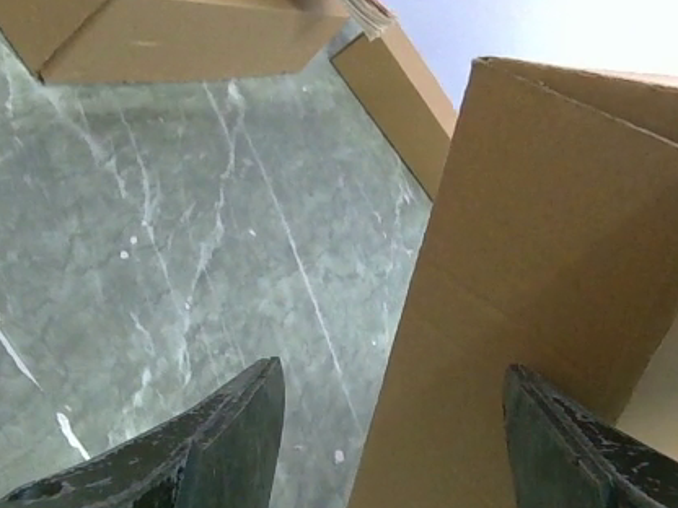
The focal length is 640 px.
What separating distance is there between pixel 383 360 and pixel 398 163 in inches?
9.73

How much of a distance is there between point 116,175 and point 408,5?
1.875ft

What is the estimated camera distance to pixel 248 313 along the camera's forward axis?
328 millimetres

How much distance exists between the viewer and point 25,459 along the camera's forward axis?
0.21 metres

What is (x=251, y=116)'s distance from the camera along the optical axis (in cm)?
42.7

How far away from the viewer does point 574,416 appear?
0.365ft

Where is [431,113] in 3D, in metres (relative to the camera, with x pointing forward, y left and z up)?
(0.584, -0.084, 0.127)

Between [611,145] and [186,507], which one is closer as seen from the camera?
[186,507]

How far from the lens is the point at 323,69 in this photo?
56.4cm

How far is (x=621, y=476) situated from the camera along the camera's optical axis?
0.08 meters

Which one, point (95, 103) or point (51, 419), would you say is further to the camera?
point (95, 103)

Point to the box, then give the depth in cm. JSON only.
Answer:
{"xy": [564, 310], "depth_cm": 13.7}

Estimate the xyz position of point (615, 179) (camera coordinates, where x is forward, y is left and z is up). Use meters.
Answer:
(0.125, -0.056, 0.015)

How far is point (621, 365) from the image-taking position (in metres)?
0.13

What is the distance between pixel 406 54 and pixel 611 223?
50.9cm

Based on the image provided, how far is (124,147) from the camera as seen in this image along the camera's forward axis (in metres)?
0.32

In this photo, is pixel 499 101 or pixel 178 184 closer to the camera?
pixel 499 101
